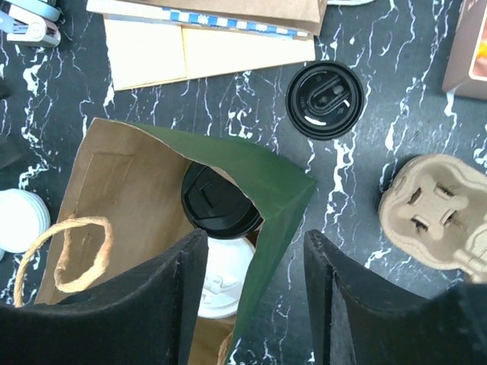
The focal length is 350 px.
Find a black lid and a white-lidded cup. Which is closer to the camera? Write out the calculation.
Black lid: at (326, 98), depth: about 38.7 cm
White-lidded cup: at (17, 219), depth: about 49.0 cm
Compare the depths: 38.7 < 49.0
Answer: black lid
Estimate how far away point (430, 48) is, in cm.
38.5
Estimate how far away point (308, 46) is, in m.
0.405
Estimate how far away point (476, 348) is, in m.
0.032
